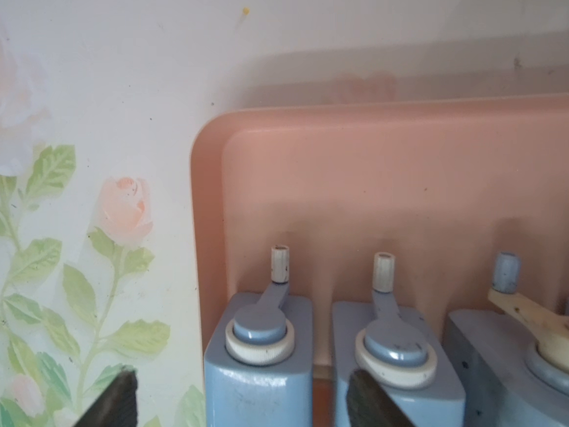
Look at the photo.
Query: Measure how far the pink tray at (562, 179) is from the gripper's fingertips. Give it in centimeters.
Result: 20.5 centimeters.
